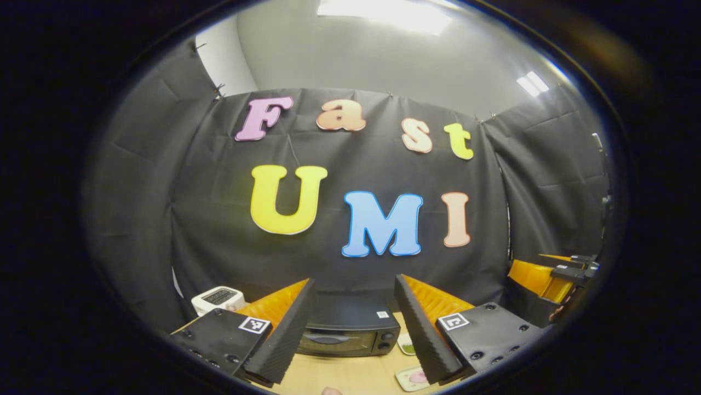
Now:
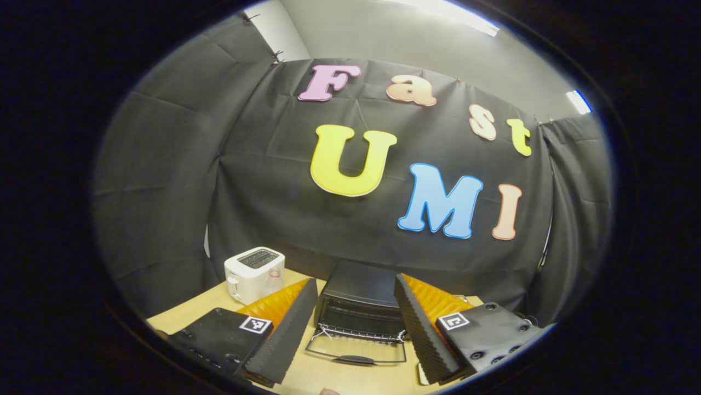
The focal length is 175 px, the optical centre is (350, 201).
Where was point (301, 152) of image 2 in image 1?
[241, 195]
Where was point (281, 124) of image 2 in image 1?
[221, 167]
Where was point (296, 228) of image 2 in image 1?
[248, 267]
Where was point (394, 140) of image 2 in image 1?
[325, 173]
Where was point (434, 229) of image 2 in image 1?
[379, 252]
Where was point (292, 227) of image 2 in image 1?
[245, 267]
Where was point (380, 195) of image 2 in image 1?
[320, 227]
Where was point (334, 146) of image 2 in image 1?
[269, 187]
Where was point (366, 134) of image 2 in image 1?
[297, 170]
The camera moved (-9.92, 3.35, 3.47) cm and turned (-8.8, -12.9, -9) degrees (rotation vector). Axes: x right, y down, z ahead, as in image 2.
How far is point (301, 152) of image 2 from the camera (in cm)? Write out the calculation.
Match in image 1: (241, 195)
Lens distortion: too large to triangulate
Estimated depth ≈ 73.5 cm
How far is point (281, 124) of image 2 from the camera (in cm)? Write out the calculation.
Match in image 1: (221, 167)
Lens distortion: too large to triangulate
Estimated depth ≈ 73.8 cm
